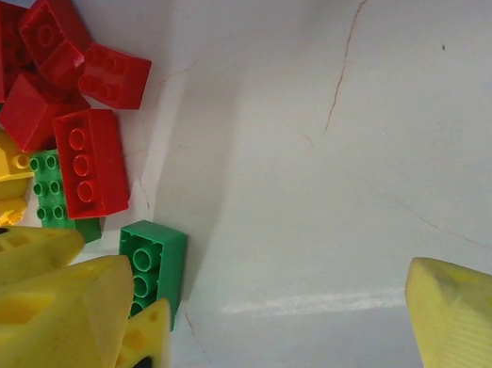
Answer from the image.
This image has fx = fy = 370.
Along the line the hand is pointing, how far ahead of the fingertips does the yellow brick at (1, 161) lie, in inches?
5.3 in
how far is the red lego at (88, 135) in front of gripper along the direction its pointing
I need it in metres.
0.129 m
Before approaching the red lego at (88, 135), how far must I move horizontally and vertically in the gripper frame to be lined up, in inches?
Left 4.3 in / down 0.9 in
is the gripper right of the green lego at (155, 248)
Yes
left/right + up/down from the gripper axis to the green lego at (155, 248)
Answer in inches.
Left 2.5 in / down 3.0 in
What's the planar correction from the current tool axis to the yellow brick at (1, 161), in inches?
Left 6.8 in / down 1.8 in
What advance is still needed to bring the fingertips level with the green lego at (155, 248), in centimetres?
9.0 cm
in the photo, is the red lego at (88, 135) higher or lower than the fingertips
Higher
